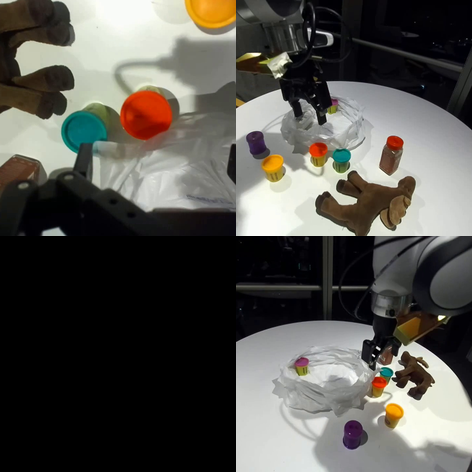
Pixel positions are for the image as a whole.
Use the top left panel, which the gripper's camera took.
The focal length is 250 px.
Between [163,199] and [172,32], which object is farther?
[163,199]

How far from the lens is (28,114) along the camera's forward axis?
0.34m

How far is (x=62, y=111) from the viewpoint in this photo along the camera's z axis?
327 millimetres

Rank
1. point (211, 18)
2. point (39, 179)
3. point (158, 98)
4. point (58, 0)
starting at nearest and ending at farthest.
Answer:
point (211, 18), point (158, 98), point (58, 0), point (39, 179)

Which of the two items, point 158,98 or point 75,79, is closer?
point 158,98

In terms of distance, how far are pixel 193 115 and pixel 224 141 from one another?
1.78 inches

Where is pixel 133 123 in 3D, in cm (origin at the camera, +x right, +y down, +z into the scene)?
(1.6, 0.5, 25.8)

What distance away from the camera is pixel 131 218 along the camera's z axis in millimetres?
84

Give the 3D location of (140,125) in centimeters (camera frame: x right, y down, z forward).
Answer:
(2.3, 0.8, 25.8)

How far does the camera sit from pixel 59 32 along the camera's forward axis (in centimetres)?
26.6

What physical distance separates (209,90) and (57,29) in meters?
0.18

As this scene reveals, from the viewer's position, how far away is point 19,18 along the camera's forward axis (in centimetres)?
24.5

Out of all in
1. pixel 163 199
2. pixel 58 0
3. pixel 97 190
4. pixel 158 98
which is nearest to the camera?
pixel 97 190

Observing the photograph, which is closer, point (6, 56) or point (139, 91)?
point (139, 91)

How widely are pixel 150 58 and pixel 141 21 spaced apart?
40mm

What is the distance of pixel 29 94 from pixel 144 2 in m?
0.16

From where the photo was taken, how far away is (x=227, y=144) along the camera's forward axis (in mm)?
275

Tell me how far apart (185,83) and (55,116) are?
168mm

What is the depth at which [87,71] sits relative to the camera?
302 mm

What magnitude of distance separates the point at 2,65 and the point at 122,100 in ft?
0.47

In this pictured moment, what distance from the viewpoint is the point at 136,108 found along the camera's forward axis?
0.25 metres

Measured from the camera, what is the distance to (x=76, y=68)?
0.996ft

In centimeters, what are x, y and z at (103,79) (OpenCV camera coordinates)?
(-1.8, -4.6, 30.3)
